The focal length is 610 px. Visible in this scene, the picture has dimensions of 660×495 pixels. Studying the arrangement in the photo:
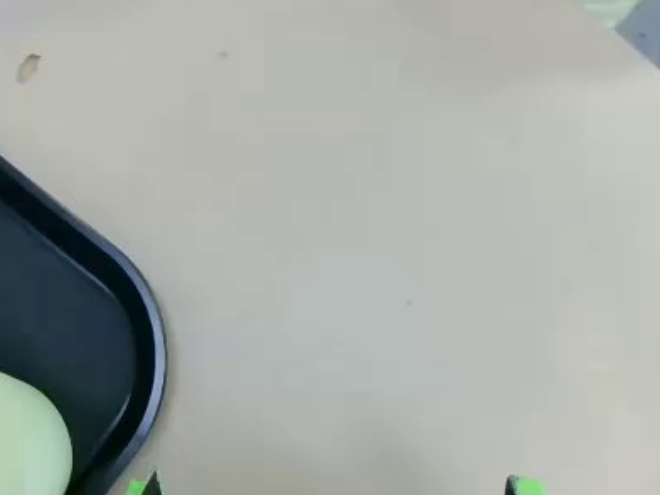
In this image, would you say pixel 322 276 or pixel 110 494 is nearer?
pixel 110 494

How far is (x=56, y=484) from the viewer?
200mm

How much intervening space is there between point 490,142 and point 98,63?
19.4 cm

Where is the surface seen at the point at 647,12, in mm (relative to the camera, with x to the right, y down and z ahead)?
(912, -708, 1526)

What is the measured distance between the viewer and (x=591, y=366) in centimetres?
26.8

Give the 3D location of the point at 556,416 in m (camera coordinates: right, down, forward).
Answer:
(0.104, 0.075, 0.259)

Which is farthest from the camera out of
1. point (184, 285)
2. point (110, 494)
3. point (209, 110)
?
point (209, 110)

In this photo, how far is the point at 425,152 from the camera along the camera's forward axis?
28.4 centimetres

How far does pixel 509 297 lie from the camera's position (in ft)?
0.889

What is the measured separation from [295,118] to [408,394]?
0.441 ft

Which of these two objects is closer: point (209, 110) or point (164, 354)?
point (164, 354)

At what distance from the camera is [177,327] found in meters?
0.246

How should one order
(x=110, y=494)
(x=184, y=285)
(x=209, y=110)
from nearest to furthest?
(x=110, y=494) < (x=184, y=285) < (x=209, y=110)

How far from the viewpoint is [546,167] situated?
0.293m

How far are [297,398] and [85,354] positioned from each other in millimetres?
90

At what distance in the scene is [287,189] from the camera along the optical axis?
269 mm

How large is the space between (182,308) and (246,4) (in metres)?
0.158

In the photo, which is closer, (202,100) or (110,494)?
(110,494)

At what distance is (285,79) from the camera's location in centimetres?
28.5

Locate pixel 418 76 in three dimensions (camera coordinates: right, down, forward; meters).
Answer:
(0.044, -0.086, 0.296)

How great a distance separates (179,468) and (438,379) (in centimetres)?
11.6

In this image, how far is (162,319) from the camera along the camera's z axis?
0.245m

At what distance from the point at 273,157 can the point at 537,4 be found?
0.609ft
